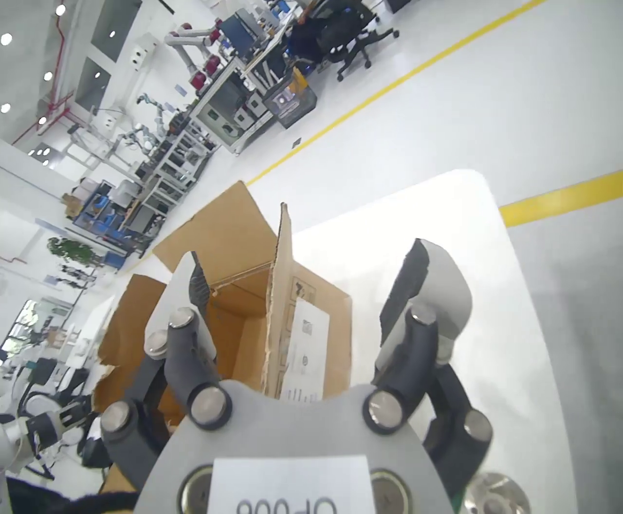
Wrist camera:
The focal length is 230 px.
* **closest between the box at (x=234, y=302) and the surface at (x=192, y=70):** box at (x=234, y=302)
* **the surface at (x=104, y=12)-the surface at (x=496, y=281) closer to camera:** surface at (x=496, y=281)
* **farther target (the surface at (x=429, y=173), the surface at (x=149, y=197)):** surface at (x=149, y=197)
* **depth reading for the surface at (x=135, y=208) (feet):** 15.9
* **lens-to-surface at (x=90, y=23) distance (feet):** 13.8
